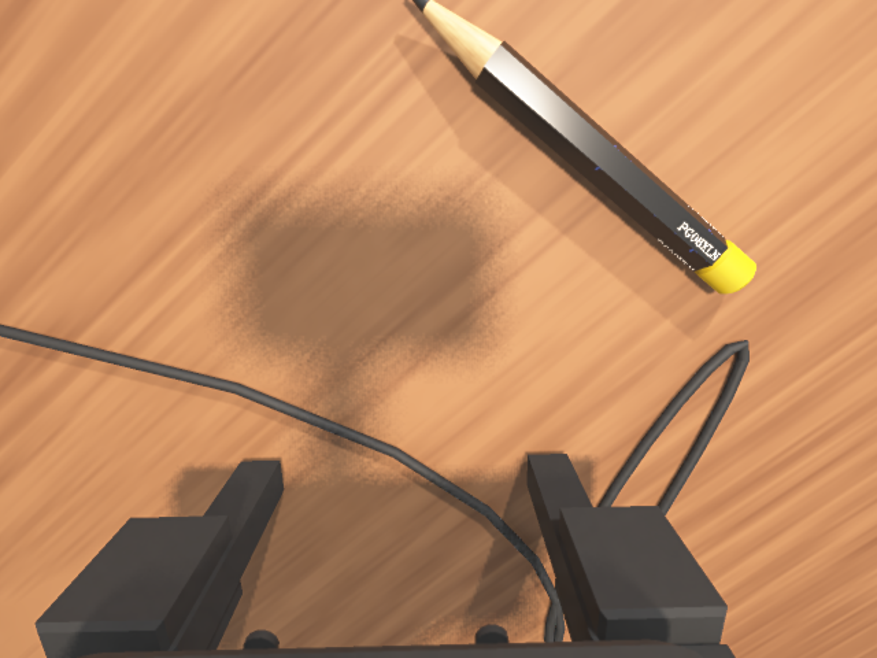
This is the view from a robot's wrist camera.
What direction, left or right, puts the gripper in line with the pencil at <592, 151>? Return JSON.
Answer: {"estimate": "right"}
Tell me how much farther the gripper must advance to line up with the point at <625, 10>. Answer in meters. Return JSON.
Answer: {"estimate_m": 0.005}
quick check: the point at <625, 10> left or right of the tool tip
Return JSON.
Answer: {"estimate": "right"}
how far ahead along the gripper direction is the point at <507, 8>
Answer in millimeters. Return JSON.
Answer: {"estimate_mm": 5}
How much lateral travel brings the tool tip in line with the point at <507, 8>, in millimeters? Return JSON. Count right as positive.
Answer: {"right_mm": 25}
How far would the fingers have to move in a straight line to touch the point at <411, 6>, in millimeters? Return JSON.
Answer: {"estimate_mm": 114}
